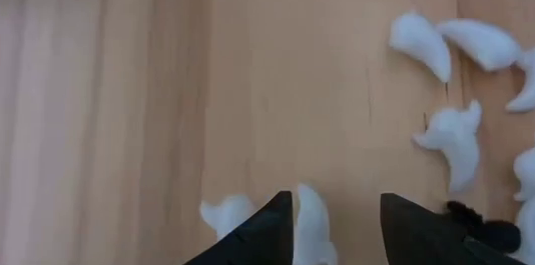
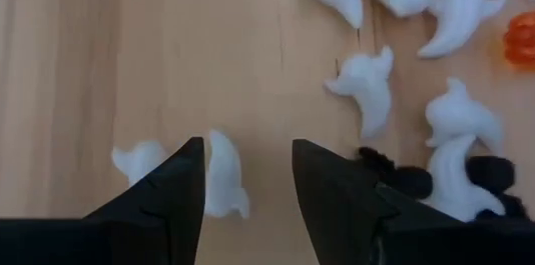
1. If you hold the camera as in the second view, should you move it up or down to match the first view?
Up.
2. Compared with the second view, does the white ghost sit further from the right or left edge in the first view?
Left.
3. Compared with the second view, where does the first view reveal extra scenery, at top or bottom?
Top.
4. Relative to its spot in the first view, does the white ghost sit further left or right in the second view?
Left.
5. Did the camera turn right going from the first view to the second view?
Yes.
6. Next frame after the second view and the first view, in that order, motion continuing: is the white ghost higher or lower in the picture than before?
Lower.
